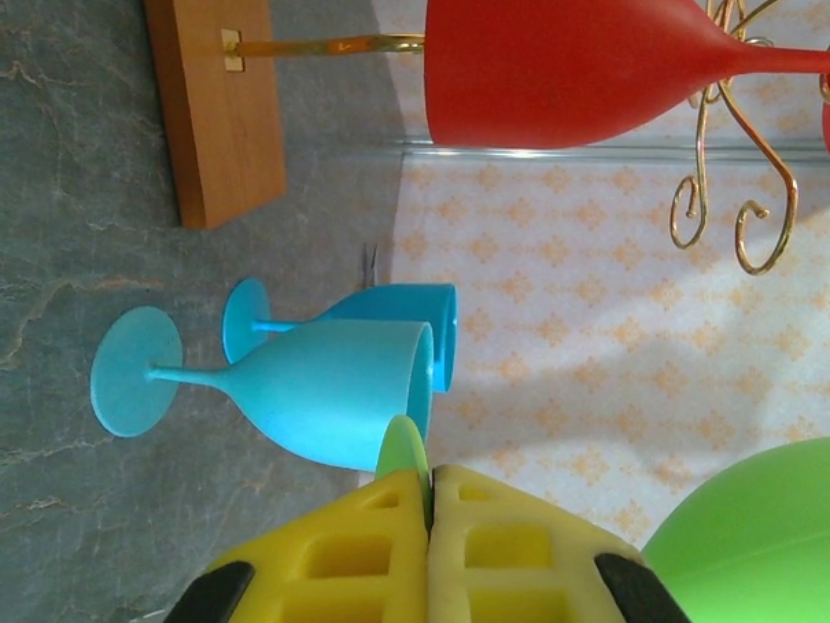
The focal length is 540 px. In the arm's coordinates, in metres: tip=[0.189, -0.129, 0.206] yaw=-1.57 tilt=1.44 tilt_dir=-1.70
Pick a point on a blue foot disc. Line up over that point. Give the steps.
Blue foot disc: pixel (129, 402)
Going straight down, the gripper lands: left of the picture
Offset right in the picture ≈ 0.134 m
Offset up in the picture ≈ -0.130 m
Picture right, in the arm's axes = (cos(yaw), sin(yaw)) = (cos(-1.57), sin(-1.57)) = (0.001, -1.000)
Picture up, in the arm's axes = (-sin(yaw), cos(yaw)) = (1.000, 0.001)
Move = offset right * picture right + offset up * picture up = 0.134 * (0.001, -1.000) + (-0.130) * (1.000, 0.001) = (-0.130, -0.134) m
Goal = tip + move = (0.189, -0.129) + (-0.130, -0.134) = (0.059, -0.263) m
Distance to move = sqrt((-0.130)^2 + (-0.134)^2) = 0.187 m
Lined up before moving (within 0.02 m)? 0.187 >= 0.02, so no
